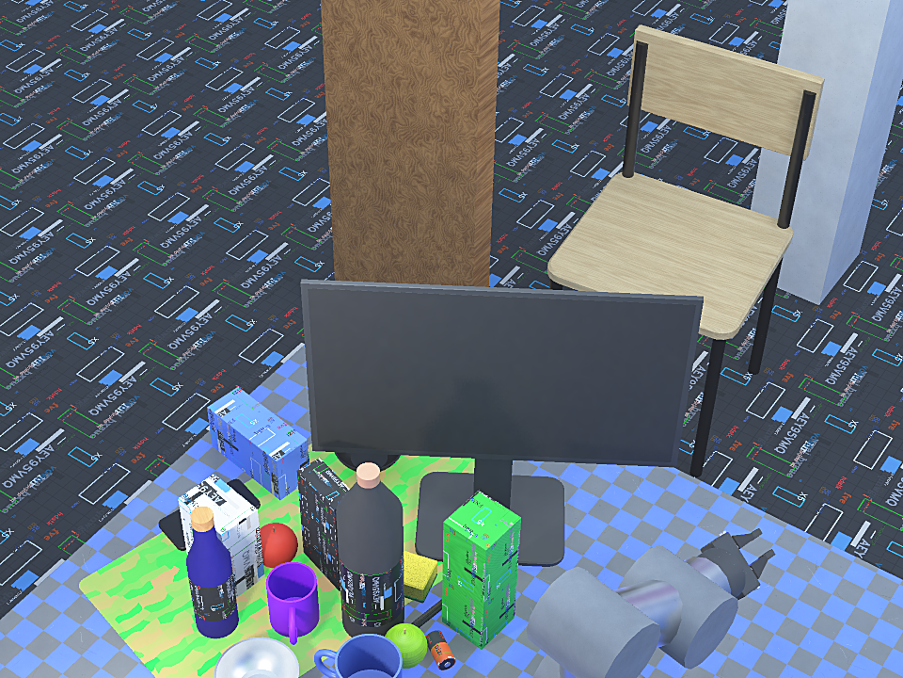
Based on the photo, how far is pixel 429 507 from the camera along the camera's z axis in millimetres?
2370

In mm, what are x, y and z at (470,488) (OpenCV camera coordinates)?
(29, 226, 2398)

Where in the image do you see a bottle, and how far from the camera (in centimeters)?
(211, 578), 211.2 centimeters

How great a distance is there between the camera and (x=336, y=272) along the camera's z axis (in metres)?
3.85

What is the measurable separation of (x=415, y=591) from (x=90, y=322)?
1960 millimetres

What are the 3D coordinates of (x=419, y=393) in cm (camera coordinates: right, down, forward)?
(-4.4, 7.5, 218.1)

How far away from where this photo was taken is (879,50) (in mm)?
3519

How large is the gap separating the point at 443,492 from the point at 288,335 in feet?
5.28

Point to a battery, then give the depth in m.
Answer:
(440,650), 2.165 m

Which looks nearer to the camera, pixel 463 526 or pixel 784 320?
pixel 463 526

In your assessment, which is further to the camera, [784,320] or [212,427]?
[784,320]

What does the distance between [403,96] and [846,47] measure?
101.9 cm

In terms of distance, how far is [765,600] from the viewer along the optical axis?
226.6cm

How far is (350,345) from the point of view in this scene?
2.12 m

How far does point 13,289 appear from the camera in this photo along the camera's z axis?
404.5 cm

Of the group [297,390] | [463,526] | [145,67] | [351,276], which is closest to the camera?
[463,526]

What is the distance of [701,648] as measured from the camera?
1971mm

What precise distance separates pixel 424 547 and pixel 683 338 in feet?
1.69

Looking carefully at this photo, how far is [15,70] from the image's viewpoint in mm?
4761
